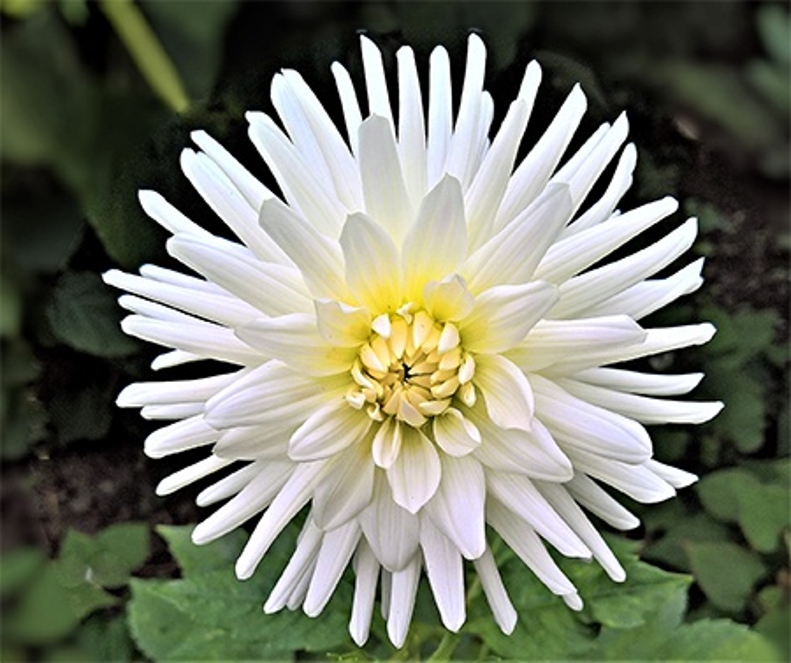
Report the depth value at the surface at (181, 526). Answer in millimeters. It's roughly 536 millimeters from the lens.
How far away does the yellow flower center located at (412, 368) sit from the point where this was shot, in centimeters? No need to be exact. It's 41 centimeters away.
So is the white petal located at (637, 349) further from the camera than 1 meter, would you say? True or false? False.
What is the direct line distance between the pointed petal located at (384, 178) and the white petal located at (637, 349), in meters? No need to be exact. About 0.07 meters.
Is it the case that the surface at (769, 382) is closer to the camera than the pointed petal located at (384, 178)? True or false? False.
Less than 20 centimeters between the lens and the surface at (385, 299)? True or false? False.
